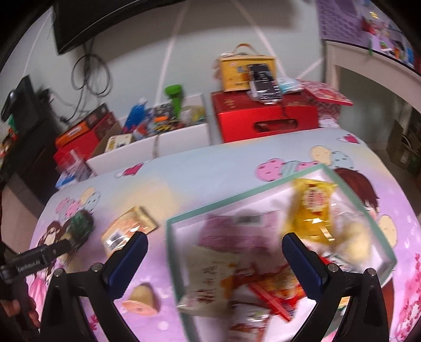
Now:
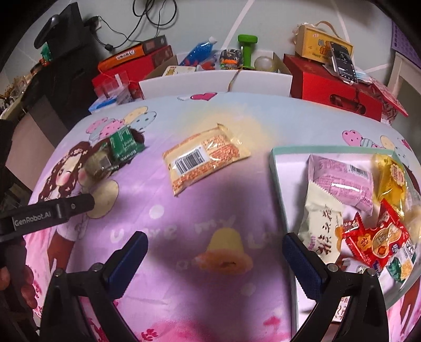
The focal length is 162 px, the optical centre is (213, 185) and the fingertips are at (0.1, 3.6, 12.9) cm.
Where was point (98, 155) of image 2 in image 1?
[66, 236]
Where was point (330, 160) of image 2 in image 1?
[216, 218]
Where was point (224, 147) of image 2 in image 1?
[134, 227]
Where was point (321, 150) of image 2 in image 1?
[217, 205]
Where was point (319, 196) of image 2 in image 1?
[203, 255]
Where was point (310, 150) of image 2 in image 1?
[207, 209]
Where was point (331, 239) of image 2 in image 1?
[214, 290]
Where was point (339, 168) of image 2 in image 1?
[224, 224]
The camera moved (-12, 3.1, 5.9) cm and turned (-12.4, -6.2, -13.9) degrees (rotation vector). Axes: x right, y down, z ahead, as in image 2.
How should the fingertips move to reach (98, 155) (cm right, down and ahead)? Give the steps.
In image 1: (66, 236)
Lens distortion: too large to triangulate
Estimated depth ≈ 22.6 cm
Right of the camera ≈ -19.9 cm
Down from the camera ≈ -5.1 cm
From the fingertips = (right, down, depth) - fingertips = (-19.9, -5.1, 22.6) - (0.1, 3.6, 12.9) = (-20.0, -8.7, 9.7) cm
Between the fingers? no
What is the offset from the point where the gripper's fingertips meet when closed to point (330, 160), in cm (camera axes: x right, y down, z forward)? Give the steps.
In image 1: (216, 218)
Lens distortion: too large to triangulate
Estimated depth ≈ 15.8 cm
Right of the camera ≈ 14.3 cm
Down from the camera ≈ -3.0 cm
From the fingertips = (right, down, depth) - fingertips = (14.3, -3.0, 15.8) - (0.1, 3.6, 12.9) = (14.2, -6.6, 2.9) cm
Between the fingers? no
